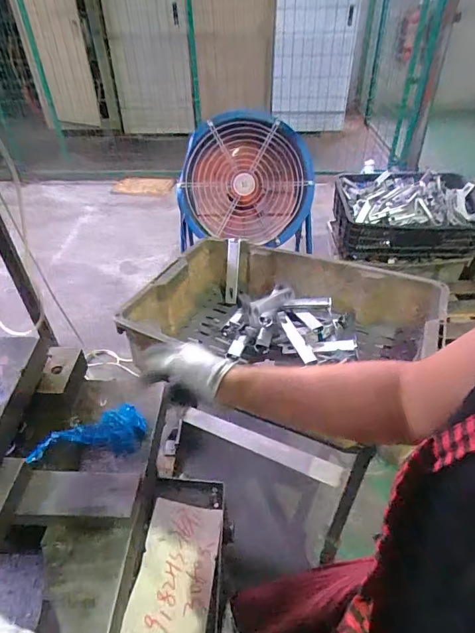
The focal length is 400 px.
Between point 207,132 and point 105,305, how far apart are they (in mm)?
980

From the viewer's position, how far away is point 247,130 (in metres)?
1.287

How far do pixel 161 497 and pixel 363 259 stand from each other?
1.435m

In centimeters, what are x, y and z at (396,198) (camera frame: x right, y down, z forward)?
(67.4, -50.2, 170.6)

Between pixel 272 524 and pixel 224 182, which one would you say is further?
pixel 224 182

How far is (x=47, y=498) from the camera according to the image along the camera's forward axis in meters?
0.442

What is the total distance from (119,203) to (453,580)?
2784 millimetres

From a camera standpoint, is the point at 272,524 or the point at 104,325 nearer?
the point at 272,524

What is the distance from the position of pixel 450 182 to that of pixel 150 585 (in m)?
1.937

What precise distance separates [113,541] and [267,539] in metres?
0.884

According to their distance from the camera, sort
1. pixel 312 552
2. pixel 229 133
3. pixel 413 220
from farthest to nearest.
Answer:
pixel 413 220 > pixel 229 133 > pixel 312 552

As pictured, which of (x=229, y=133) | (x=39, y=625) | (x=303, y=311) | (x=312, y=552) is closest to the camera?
(x=39, y=625)

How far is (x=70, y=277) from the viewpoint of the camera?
2031 mm

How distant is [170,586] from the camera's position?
0.488 metres

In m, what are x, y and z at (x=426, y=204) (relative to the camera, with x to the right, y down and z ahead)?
(0.800, -0.475, 1.700)

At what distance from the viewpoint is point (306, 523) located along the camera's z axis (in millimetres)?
1223

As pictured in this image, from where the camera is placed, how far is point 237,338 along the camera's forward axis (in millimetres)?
901

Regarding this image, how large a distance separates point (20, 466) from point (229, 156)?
45.56 inches

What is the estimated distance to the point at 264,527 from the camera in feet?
3.989

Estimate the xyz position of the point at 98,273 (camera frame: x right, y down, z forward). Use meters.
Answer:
(-0.731, -0.225, 2.117)

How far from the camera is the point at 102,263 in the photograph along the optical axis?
219.4cm

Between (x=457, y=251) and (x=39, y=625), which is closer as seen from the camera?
(x=39, y=625)

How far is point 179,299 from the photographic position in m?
0.927
